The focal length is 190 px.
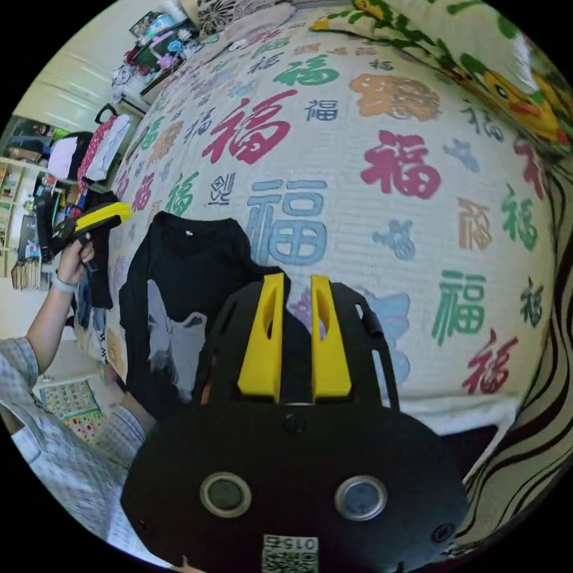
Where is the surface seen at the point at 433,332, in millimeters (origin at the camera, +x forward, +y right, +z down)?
(197, 196, 64)

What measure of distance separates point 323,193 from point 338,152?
77mm

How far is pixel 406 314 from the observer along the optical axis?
21.0 cm

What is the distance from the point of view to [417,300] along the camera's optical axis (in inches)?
8.06

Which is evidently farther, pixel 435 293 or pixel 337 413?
pixel 435 293

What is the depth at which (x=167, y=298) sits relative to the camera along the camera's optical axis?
355 mm

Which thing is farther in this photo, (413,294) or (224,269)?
(224,269)

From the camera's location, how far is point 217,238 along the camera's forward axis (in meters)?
0.303

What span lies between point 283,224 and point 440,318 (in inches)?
10.25

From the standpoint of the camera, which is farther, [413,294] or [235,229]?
[235,229]

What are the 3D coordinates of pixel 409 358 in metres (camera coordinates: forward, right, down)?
(0.207, 0.165, 0.098)

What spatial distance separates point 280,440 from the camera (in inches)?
1.64

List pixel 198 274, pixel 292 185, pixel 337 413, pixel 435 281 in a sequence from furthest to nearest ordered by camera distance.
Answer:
pixel 198 274 → pixel 292 185 → pixel 435 281 → pixel 337 413

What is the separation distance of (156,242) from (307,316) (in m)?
0.373

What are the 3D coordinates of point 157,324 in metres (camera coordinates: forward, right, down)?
(0.374, -0.304, 0.090)

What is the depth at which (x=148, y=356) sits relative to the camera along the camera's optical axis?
39.8 cm

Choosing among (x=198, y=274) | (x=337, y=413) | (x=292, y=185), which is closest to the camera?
(x=337, y=413)

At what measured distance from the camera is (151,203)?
41.0 centimetres

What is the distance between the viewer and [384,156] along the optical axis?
21.3cm

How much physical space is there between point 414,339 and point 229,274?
29.1cm

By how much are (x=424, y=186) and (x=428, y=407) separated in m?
0.324

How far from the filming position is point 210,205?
0.316 metres

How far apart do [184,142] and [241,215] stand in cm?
34.8
